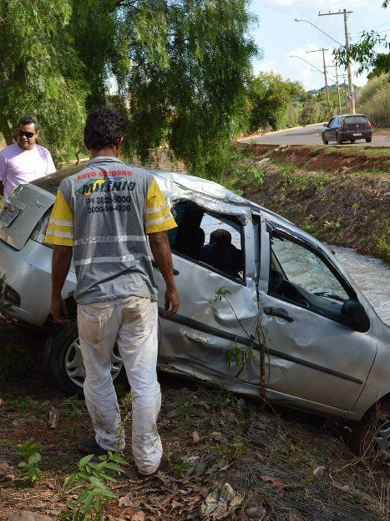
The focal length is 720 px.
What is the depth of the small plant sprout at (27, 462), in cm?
400.4
